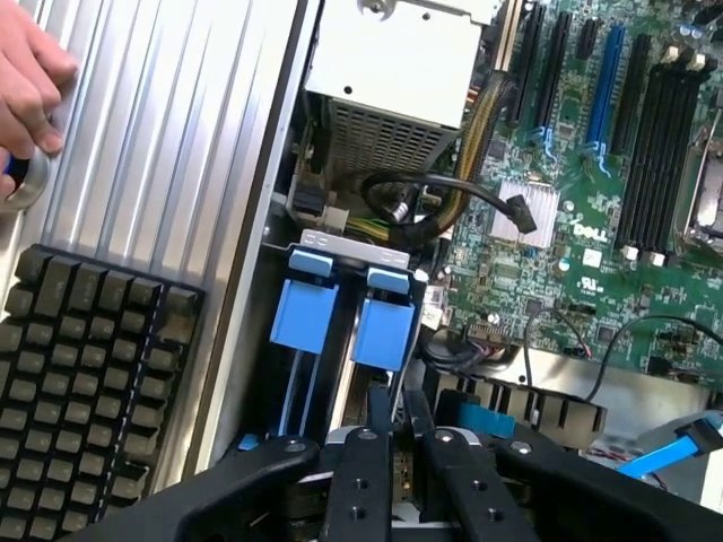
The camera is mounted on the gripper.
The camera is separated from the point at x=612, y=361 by 323 millimeters.
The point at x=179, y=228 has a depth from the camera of 327 millimeters.
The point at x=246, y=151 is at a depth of 331 millimeters.
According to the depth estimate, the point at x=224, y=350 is 160 millimeters from the camera.
